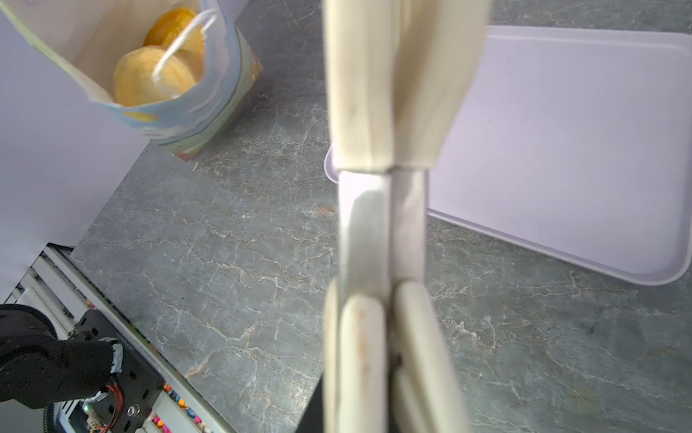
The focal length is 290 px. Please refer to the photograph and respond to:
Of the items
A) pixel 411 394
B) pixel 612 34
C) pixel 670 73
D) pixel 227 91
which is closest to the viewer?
pixel 411 394

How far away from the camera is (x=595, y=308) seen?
0.240 metres

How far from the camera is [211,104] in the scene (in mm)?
430

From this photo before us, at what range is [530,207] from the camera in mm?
285

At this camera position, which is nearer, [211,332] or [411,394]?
[411,394]

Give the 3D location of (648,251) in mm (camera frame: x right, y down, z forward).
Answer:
(269, 30, 233)

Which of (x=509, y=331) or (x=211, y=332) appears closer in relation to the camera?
(x=509, y=331)

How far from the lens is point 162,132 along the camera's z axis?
0.431m

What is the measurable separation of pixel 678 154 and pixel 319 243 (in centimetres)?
38.3

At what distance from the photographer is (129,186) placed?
0.582 meters

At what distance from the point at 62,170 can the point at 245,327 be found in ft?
1.645

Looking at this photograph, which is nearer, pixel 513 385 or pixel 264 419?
pixel 513 385

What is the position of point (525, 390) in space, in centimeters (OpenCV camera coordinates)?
(15.6, 14.1, 24.4)

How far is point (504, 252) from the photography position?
0.285 metres

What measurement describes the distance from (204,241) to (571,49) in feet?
1.811

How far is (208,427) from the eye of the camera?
35.9 cm

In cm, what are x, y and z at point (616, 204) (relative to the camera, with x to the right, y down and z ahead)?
(26.0, -1.1, 25.4)

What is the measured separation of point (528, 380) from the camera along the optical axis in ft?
0.806

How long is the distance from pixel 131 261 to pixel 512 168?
575mm

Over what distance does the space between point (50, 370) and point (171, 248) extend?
0.173 metres

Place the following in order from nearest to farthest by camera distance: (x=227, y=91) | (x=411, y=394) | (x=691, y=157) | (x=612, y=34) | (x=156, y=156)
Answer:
1. (x=411, y=394)
2. (x=691, y=157)
3. (x=612, y=34)
4. (x=227, y=91)
5. (x=156, y=156)

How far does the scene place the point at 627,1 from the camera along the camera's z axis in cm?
31.7

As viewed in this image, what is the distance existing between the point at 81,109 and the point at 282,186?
1.460 ft
